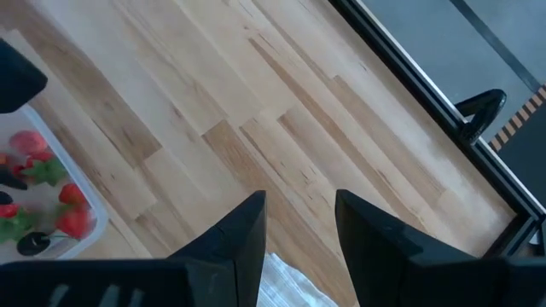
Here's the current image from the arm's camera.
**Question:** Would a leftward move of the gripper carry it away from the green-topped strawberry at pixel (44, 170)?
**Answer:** no

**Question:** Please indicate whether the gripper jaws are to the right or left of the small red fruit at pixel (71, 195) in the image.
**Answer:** right

